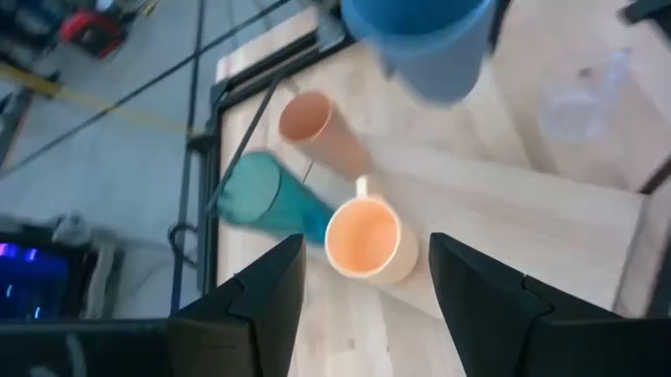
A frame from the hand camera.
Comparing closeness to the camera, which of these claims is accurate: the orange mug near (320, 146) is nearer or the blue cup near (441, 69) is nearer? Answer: the blue cup is nearer
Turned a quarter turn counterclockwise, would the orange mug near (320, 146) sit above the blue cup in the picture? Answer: no
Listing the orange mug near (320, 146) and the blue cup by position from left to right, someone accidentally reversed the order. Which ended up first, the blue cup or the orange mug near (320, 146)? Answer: the blue cup
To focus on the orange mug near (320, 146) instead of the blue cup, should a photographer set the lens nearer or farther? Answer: farther
